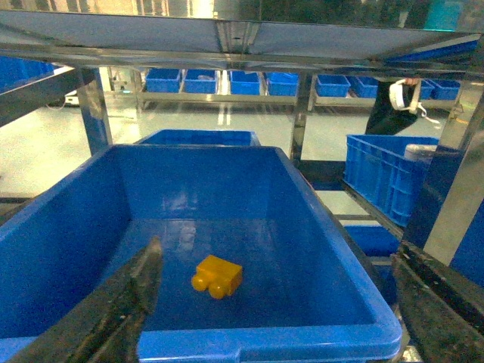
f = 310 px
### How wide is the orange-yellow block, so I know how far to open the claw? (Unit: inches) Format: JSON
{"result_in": 2.8}

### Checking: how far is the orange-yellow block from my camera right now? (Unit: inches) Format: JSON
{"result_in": 18.3}

